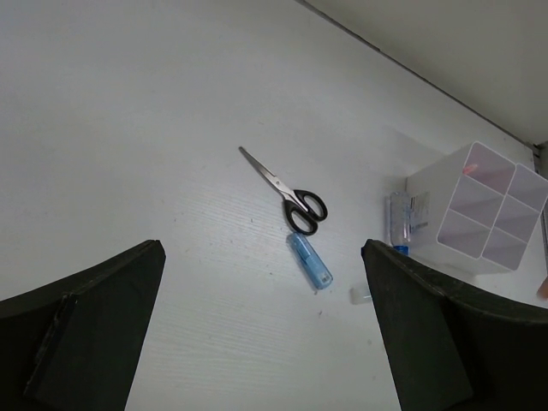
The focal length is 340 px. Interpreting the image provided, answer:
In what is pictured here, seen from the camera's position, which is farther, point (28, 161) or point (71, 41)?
point (71, 41)

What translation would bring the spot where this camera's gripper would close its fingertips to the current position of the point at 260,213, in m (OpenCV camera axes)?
(-0.015, -0.012, 0.295)

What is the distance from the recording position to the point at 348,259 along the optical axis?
0.489m

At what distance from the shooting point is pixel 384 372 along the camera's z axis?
0.466 m

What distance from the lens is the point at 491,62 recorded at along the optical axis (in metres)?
0.650

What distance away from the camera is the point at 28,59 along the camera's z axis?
0.366m

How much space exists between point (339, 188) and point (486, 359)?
18.13 inches

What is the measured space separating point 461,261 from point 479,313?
52.2cm

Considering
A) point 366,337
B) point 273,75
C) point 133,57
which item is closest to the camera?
point 133,57

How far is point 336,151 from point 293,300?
0.805ft

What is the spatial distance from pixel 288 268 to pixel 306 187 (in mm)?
124

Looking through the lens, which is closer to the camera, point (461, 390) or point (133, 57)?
point (461, 390)

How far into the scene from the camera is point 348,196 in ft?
1.707

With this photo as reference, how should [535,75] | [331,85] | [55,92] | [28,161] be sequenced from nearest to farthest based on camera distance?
1. [28,161]
2. [55,92]
3. [331,85]
4. [535,75]

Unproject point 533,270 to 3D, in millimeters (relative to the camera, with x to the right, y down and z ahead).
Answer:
(536, 125, 692)

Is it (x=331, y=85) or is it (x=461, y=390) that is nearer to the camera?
(x=461, y=390)

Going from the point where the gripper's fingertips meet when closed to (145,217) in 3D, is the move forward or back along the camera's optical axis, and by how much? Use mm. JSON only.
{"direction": "forward", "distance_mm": 228}

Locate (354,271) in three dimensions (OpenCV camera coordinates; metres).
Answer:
(0.114, 0.088, 0.488)

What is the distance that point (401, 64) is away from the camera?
0.688 metres

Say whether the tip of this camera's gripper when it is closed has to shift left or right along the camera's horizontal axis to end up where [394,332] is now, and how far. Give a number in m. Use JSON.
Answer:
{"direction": "right", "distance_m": 0.047}

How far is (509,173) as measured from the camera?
1.679 feet

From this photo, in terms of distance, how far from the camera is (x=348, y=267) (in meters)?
0.485

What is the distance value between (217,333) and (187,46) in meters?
0.381

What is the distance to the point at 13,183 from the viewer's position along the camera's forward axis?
330 mm

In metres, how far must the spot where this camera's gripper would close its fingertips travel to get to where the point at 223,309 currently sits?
0.266

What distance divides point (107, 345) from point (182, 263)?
287mm

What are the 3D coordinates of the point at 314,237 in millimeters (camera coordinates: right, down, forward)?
(54, 38, 473)
